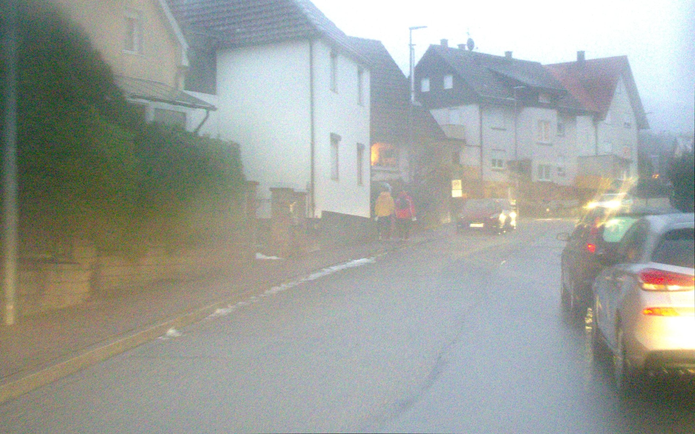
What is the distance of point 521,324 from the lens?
15674mm

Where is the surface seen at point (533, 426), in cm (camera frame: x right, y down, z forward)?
(130, 147, 858)

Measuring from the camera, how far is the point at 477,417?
28.8 ft

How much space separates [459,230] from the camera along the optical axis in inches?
1955

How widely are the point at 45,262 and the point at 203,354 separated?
161 inches

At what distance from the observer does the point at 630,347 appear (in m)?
9.22

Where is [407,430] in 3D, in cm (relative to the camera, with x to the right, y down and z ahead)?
(42, 146, 837)

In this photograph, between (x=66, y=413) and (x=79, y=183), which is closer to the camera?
(x=66, y=413)

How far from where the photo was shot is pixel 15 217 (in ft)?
42.8

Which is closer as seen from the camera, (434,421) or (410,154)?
(434,421)

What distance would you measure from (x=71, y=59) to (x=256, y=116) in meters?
20.1

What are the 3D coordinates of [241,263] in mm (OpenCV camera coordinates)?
(-2048, 997, 24617)

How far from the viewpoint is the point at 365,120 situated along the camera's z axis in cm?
3821

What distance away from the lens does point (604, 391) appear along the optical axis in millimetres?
10100

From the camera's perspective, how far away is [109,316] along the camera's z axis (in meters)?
14.6

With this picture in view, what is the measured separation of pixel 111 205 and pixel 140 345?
10.7 ft

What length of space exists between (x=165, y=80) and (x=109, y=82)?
1512 cm

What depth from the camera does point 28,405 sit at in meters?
9.00

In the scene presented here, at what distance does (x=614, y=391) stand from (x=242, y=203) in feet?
46.4

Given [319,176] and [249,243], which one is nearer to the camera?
[249,243]

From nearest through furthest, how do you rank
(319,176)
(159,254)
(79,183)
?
1. (79,183)
2. (159,254)
3. (319,176)

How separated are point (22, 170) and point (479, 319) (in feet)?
20.0

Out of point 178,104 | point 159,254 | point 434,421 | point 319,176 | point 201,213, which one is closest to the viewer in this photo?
point 434,421
